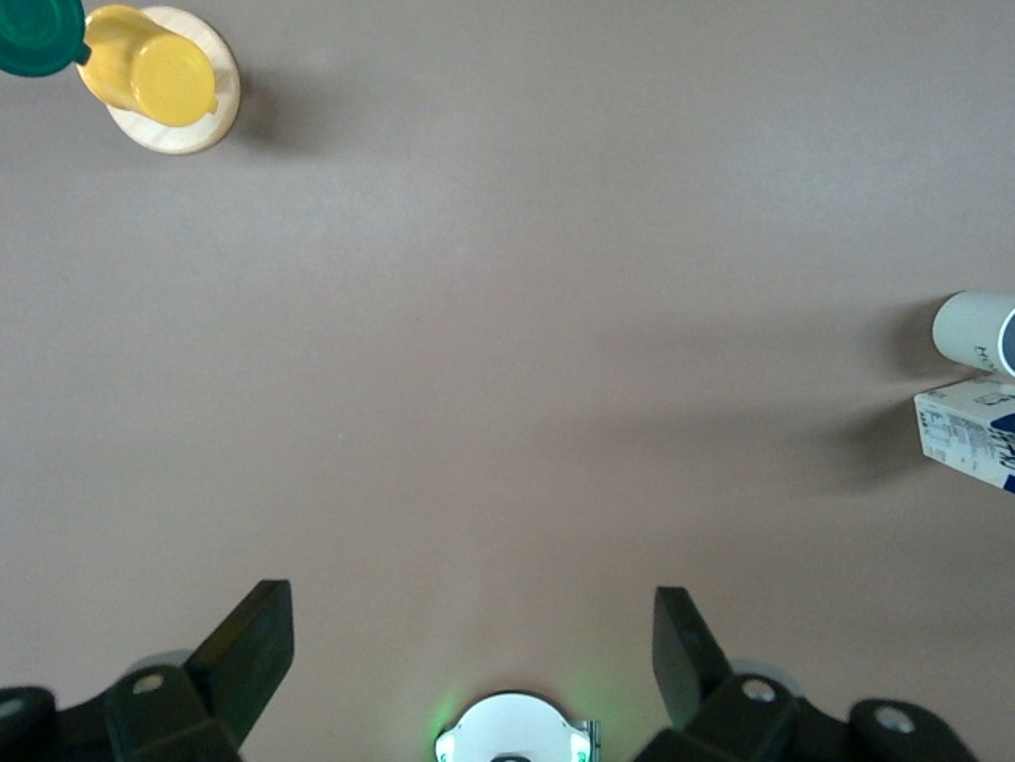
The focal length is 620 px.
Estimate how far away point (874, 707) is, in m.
0.10
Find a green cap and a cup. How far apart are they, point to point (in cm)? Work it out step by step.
Green cap: pixel (40, 30), depth ≈ 34.8 cm
Cup: pixel (974, 326), depth ≈ 58.2 cm
Offset in the image plane ≈ 72.4 cm
Depth offset = 58.2 - 34.8 = 23.4 cm
Straight-line distance = √(offset in the image plane² + depth offset²) = √(72.4² + 23.4²) = 76.1 cm
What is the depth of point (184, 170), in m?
0.61
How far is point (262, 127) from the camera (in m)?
0.61
